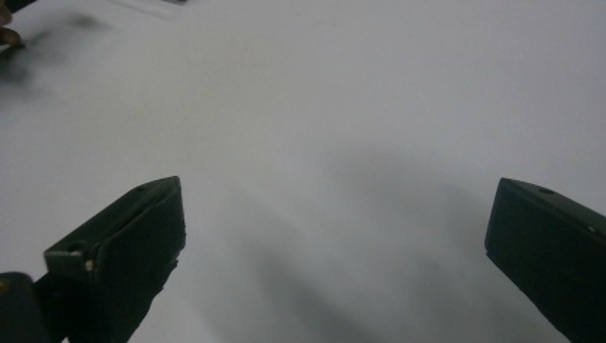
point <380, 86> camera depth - 181 mm
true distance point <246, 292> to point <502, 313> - 96 mm
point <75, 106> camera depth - 255 mm
